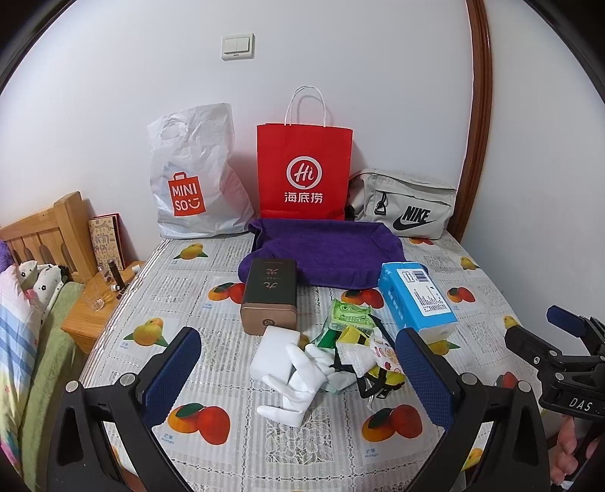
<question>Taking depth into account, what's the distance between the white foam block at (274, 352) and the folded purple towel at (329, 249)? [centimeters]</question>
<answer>approximately 31.6 centimeters</answer>
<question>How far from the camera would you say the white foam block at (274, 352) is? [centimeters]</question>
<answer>approximately 28.4 centimeters</answer>
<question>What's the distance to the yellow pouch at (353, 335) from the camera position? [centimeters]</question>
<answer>approximately 30.0 centimeters</answer>
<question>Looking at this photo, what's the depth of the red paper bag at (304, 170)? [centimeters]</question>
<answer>approximately 53.2 centimeters</answer>
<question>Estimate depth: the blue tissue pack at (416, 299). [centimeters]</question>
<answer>approximately 34.0 centimeters</answer>
